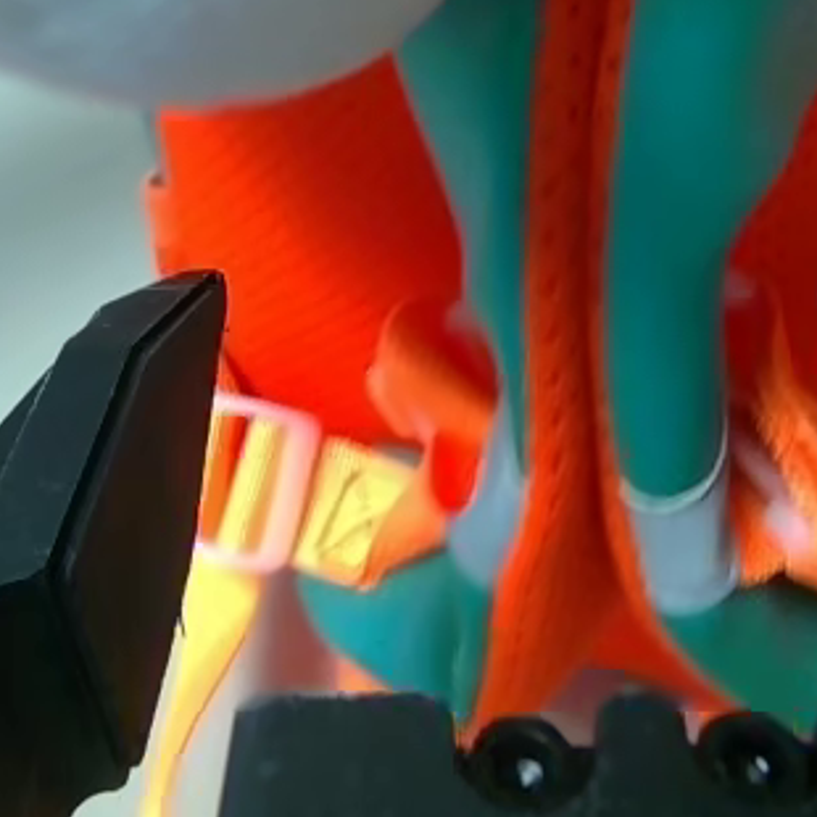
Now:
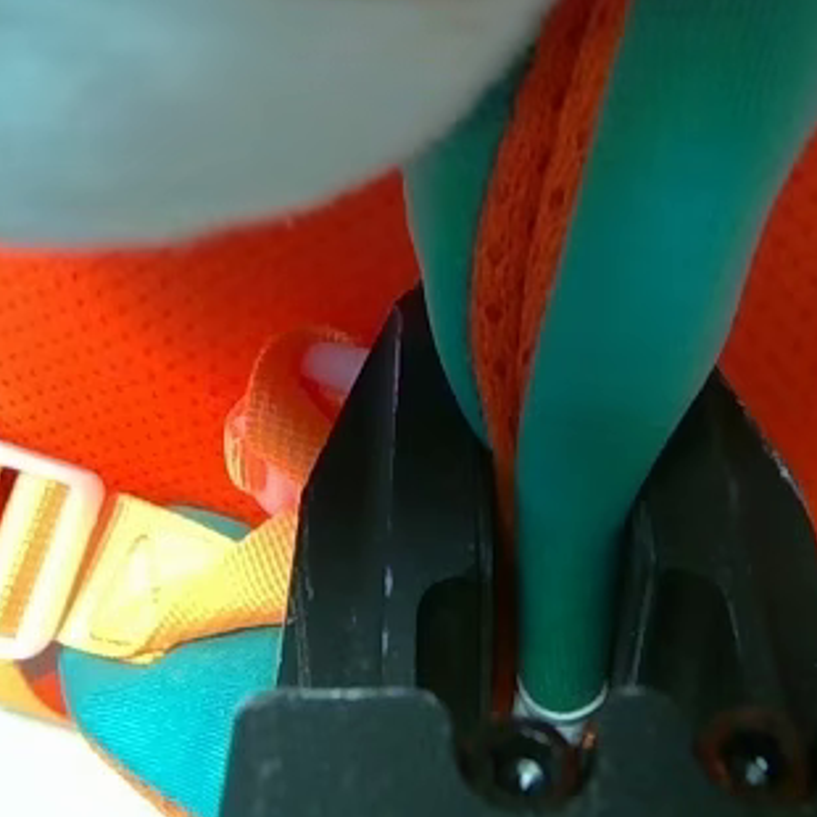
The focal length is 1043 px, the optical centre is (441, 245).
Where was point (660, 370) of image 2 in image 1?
moved
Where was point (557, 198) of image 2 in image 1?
moved
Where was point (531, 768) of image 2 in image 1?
on the gripper
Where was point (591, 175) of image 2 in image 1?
moved
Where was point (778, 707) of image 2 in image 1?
on the gripper
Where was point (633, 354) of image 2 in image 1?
moved
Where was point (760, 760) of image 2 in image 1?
on the gripper
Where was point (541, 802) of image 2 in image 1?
on the gripper
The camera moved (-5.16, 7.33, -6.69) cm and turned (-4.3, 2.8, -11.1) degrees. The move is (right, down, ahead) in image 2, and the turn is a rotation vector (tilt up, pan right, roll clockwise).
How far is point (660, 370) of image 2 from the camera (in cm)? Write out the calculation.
In image 1: it moved, so can't triangulate
Estimated depth ≈ 8.1 cm
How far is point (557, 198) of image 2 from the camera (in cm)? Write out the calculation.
In image 1: it moved, so can't triangulate
Estimated depth ≈ 7.4 cm
